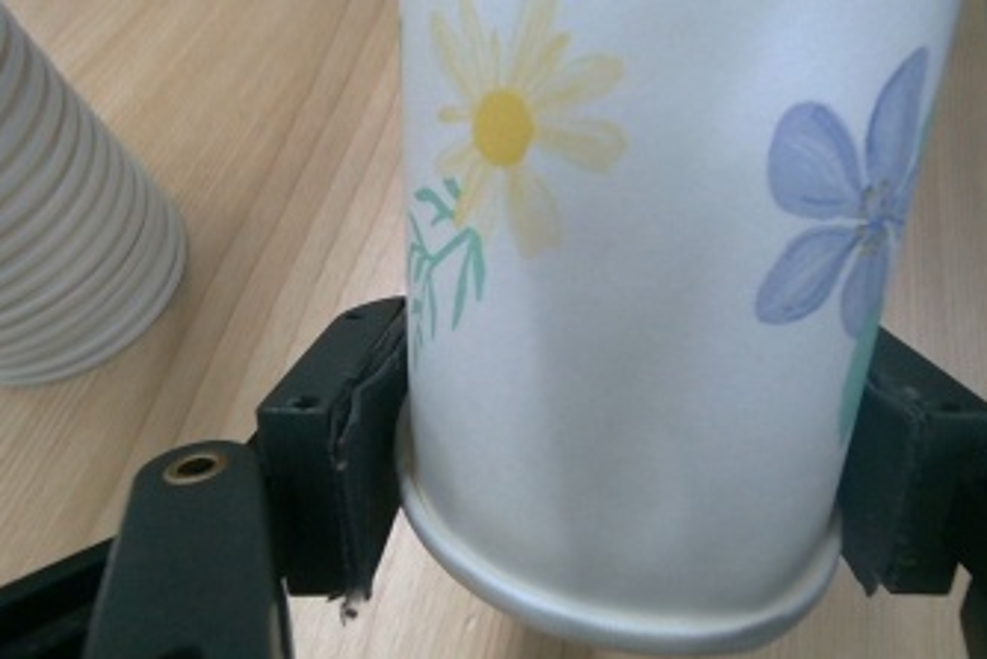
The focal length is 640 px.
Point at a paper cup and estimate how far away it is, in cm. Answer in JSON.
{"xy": [54, 220], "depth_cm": 14.3}
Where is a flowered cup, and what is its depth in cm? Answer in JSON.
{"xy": [666, 146], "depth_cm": 4.8}
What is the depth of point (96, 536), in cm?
15.3
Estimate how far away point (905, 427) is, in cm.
6.7
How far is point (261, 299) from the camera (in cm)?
18.2
